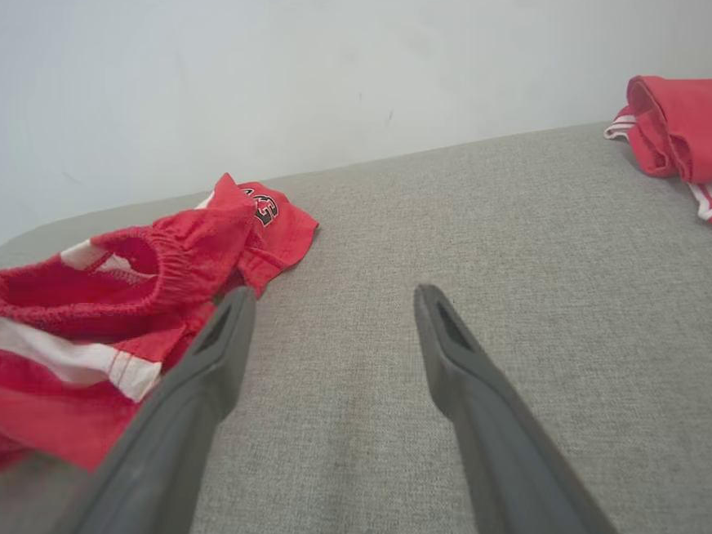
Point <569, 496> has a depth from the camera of 5.7 cm.
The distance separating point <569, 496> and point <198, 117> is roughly 64.8 cm.
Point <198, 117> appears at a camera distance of 59.2 cm.
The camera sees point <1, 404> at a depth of 15.6 cm.
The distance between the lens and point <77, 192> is 71.2 cm.
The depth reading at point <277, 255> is 26.8 cm.
